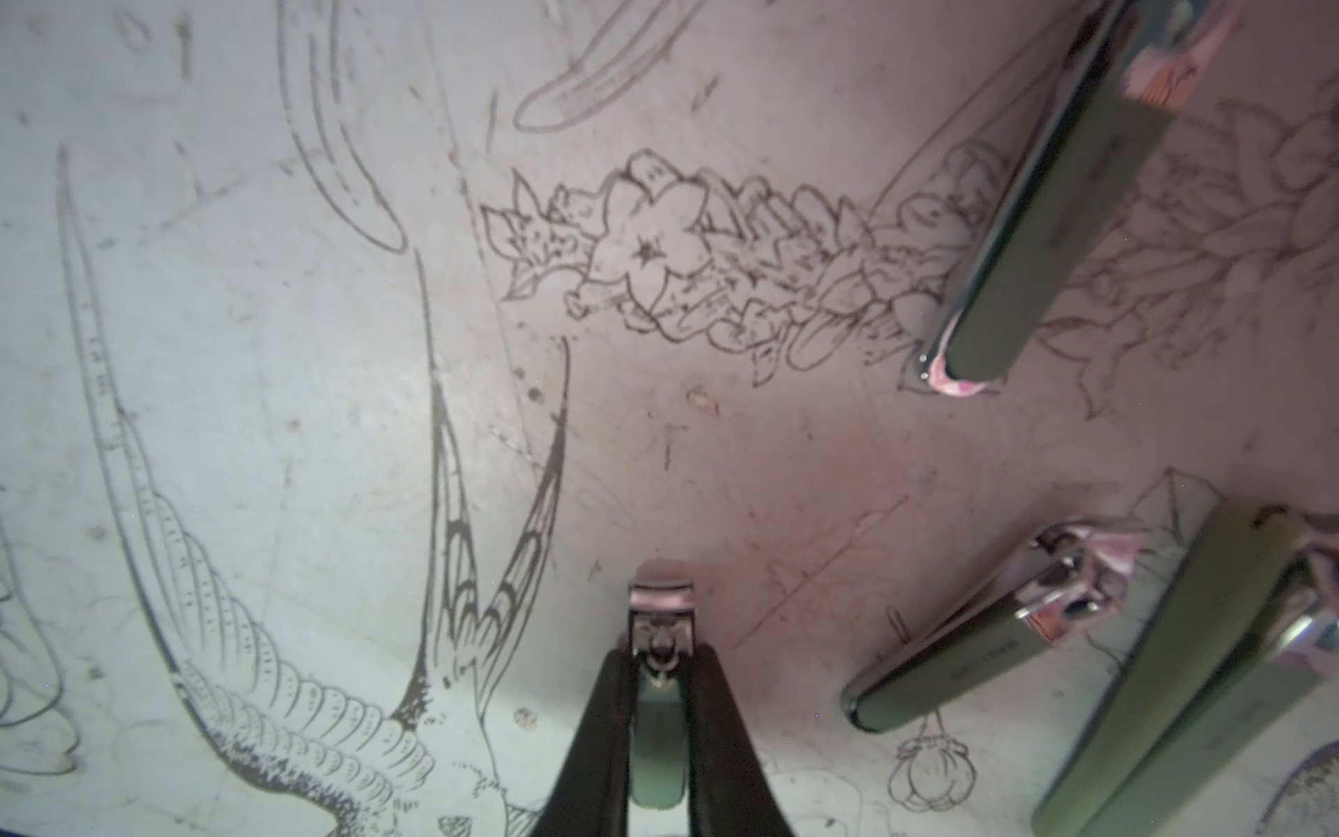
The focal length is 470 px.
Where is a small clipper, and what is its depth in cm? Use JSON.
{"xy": [1057, 588], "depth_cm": 7.6}
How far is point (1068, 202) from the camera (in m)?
0.063
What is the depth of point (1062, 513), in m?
0.085
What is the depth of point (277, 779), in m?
0.107
